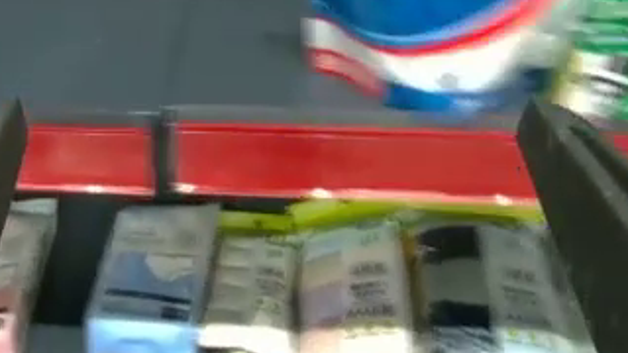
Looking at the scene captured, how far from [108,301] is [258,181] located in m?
0.41

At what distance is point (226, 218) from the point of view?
800mm

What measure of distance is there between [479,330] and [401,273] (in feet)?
0.32

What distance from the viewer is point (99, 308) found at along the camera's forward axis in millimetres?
678

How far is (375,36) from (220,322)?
1.451ft

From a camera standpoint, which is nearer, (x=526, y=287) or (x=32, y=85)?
(x=32, y=85)

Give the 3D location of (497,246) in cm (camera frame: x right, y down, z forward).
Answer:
(18.6, 7.2, 71.1)

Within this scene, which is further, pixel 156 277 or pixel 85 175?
pixel 156 277

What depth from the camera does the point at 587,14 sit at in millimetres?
354

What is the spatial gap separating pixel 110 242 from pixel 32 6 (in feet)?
1.20

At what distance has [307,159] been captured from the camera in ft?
1.14

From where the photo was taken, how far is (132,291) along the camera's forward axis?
0.69 meters

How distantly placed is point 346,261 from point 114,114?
1.396 feet

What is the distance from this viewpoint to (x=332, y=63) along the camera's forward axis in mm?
364

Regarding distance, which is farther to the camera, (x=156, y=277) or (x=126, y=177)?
(x=156, y=277)

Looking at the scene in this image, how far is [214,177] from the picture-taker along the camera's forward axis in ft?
1.15

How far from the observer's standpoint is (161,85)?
36.2 centimetres

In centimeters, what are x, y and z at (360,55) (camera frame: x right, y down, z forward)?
(2.3, -6.3, 34.4)

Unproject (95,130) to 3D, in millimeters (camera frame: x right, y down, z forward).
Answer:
(-119, -25, 339)

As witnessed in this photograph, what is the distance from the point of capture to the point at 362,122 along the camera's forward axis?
345 millimetres

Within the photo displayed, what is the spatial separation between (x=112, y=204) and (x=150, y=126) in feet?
1.60
